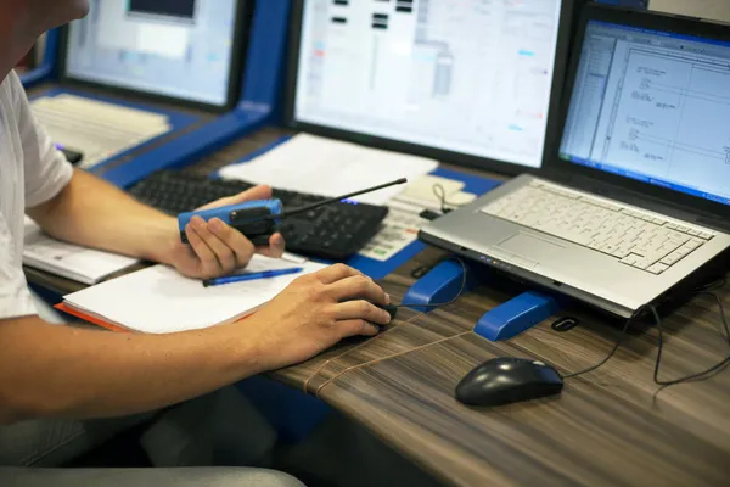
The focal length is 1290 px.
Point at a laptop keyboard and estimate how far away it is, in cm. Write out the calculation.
Location: (600, 224)
Edge pixels: (490, 202), (700, 246)
Apparent size = √((700 − 490)² + (246 − 202)²) = 215 px
Real size ≈ 24.6 cm
Distance = focal length × real size ÷ apparent size = 1290 × 24.6 ÷ 215 = 147.6 cm
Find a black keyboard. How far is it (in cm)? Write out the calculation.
Location: (295, 229)
Edge pixels: (134, 185), (372, 234)
Apparent size = √((372 − 134)² + (234 − 185)²) = 243 px
Real size ≈ 30.7 cm
Distance = focal length × real size ÷ apparent size = 1290 × 30.7 ÷ 243 = 163.0 cm
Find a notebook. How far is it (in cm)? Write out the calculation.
Location: (179, 298)
Edge pixels: (60, 308), (323, 267)
Apparent size = √((323 − 60)² + (308 − 267)²) = 266 px
Real size ≈ 30.2 cm
Distance = focal length × real size ÷ apparent size = 1290 × 30.2 ÷ 266 = 146.5 cm
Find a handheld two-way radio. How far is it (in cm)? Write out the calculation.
Location: (263, 214)
Edge pixels: (180, 229), (406, 180)
Apparent size = √((406 − 180)² + (229 − 180)²) = 231 px
Real size ≈ 27.0 cm
Distance = focal length × real size ÷ apparent size = 1290 × 27.0 ÷ 231 = 150.8 cm
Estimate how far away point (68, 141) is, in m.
1.981
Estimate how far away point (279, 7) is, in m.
1.991
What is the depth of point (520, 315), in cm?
139.5
